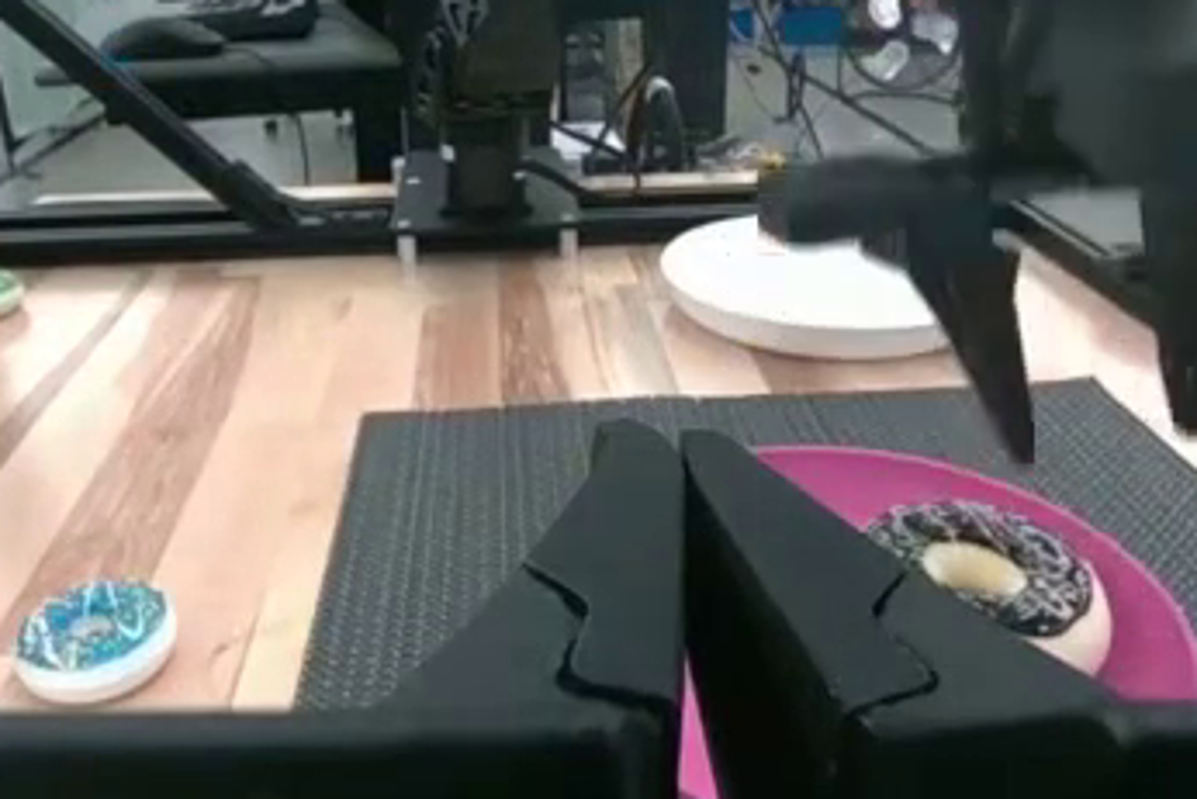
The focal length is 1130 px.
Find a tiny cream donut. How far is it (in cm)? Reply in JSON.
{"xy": [991, 558], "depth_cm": 35.7}
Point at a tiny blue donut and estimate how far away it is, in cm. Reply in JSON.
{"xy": [98, 634], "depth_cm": 35.5}
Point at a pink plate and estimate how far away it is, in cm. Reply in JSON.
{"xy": [859, 479], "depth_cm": 42.5}
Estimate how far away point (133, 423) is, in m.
0.525
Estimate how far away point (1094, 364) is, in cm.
56.7
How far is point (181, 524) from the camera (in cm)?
44.4
